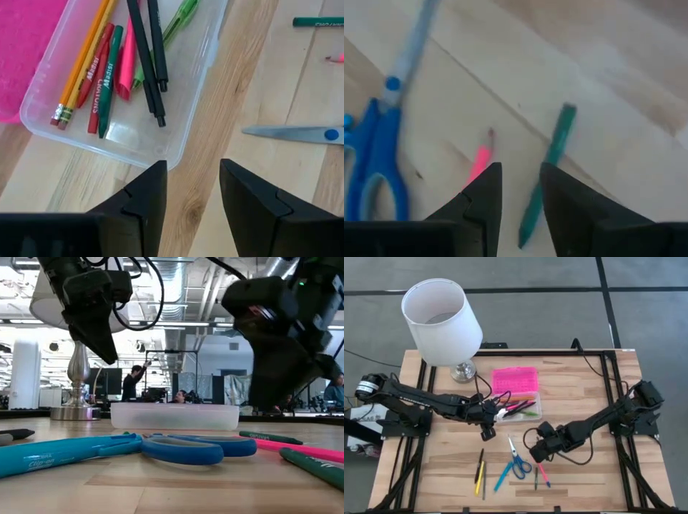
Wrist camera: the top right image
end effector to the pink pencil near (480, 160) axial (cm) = 3.9
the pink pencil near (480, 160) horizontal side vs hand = left
